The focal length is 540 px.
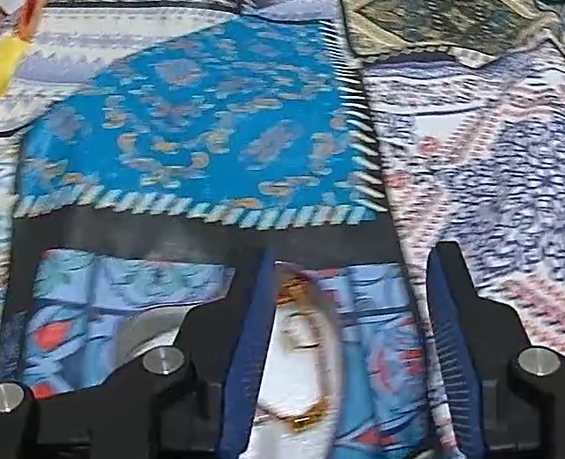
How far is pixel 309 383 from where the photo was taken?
222mm

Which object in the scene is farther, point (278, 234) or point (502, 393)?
point (278, 234)

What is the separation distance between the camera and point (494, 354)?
3.22 inches

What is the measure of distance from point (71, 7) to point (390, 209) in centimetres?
43.1

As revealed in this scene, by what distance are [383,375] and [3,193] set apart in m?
0.23

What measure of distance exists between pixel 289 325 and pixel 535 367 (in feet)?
0.56

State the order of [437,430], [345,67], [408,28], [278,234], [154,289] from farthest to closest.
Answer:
[408,28], [345,67], [278,234], [154,289], [437,430]

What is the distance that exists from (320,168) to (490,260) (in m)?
0.12

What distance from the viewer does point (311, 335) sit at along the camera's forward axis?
0.24 meters

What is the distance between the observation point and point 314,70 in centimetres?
39.0

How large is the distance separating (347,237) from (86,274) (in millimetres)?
143

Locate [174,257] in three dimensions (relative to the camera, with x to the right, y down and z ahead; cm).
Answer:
(-5.6, 1.6, 28.2)

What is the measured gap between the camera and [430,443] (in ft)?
0.65

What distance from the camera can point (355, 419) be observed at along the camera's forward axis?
0.23 meters

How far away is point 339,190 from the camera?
1.048 ft

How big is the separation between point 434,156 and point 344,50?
0.503 feet

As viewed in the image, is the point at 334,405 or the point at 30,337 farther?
the point at 30,337

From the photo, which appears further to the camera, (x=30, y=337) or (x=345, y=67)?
(x=345, y=67)

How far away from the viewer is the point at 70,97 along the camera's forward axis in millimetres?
328

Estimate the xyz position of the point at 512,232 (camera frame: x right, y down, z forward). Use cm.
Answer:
(11.4, 0.4, 25.4)

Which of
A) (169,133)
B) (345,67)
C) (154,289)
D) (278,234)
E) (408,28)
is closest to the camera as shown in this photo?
(154,289)

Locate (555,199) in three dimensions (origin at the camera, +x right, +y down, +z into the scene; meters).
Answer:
(0.144, -0.012, 0.261)

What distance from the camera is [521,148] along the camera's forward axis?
0.971 ft
